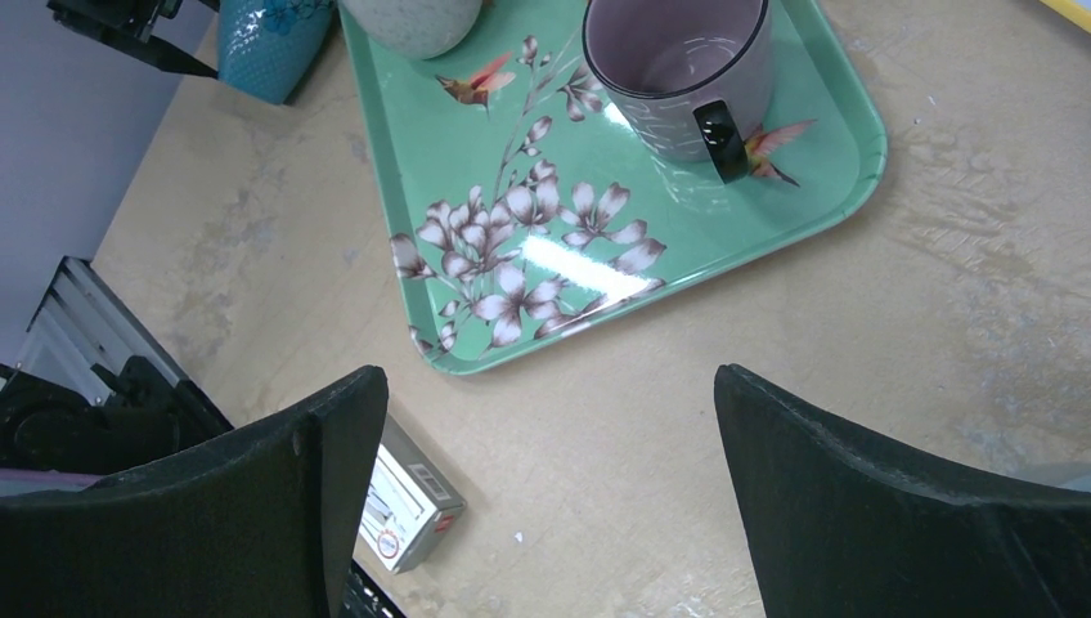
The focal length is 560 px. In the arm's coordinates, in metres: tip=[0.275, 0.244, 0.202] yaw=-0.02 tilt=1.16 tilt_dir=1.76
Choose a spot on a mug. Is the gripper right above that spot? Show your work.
Mug: pixel (679, 52)
Going straight down, the gripper lands at: (696, 410)
Gap right in the image: about 0.008 m (measured parallel to the ground, though from here the point appears left of the landing spot)
Gap up in the image: about 0.212 m
Image right, in the arm's axes = (cos(yaw), sin(yaw)) = (cos(-0.02), sin(-0.02)) = (1.000, -0.020)
Image up, in the arm's axes = (-sin(yaw), cos(yaw)) = (0.020, 1.000)
Move = gap right * image right + gap up * image up = 0.008 * (1.000, -0.020) + 0.212 * (0.020, 1.000) = (0.012, 0.212) m
Goal = tip + move = (0.275, 0.244) + (0.012, 0.212) = (0.287, 0.456) m
Distance to move = sqrt(0.012^2 + 0.212^2) = 0.212 m
Lined up (within 0.02 m)? 0.212 >= 0.02, so no
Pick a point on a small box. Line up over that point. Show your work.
Small box: pixel (414, 505)
Going straight down, the gripper lands at: (696, 410)
Gap right in the image: about -0.169 m
Gap up in the image: about -0.056 m
Image right, in the arm's axes = (cos(yaw), sin(yaw)) = (cos(-0.02), sin(-0.02)) = (1.000, -0.020)
Image up, in the arm's axes = (-sin(yaw), cos(yaw)) = (0.020, 1.000)
Move = gap right * image right + gap up * image up = -0.169 * (1.000, -0.020) + (-0.056) * (0.020, 1.000) = (-0.170, -0.053) m
Goal = tip + move = (0.275, 0.244) + (-0.170, -0.053) = (0.105, 0.191) m
Distance to move = sqrt((-0.170)^2 + (-0.053)^2) = 0.178 m
Lined up to begin with (within 0.02 m)? 0.178 >= 0.02, so no
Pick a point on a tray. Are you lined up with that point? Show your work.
Tray: pixel (615, 225)
Going straight down, the gripper lands at: (696, 410)
Gap right in the image: about -0.042 m
Gap up in the image: about 0.114 m
Image right, in the arm's axes = (cos(yaw), sin(yaw)) = (cos(-0.02), sin(-0.02)) = (1.000, -0.020)
Image up, in the arm's axes = (-sin(yaw), cos(yaw)) = (0.020, 1.000)
Move = gap right * image right + gap up * image up = -0.042 * (1.000, -0.020) + 0.114 * (0.020, 1.000) = (-0.040, 0.115) m
Goal = tip + move = (0.275, 0.244) + (-0.040, 0.115) = (0.235, 0.359) m
Distance to move = sqrt((-0.040)^2 + 0.115^2) = 0.122 m
Lined up (within 0.02 m)? 0.122 >= 0.02, so no
